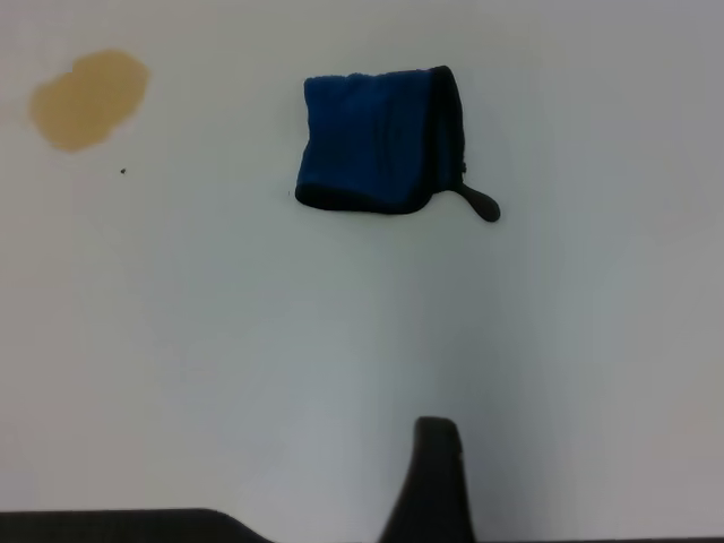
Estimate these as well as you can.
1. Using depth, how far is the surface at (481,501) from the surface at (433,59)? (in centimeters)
about 33.2 cm
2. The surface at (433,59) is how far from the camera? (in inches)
about 21.4 in
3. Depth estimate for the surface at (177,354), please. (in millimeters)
about 489 mm
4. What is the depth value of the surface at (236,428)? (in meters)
about 0.477 m
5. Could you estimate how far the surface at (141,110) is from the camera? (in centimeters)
about 53.4 cm
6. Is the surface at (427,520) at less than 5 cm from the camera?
no
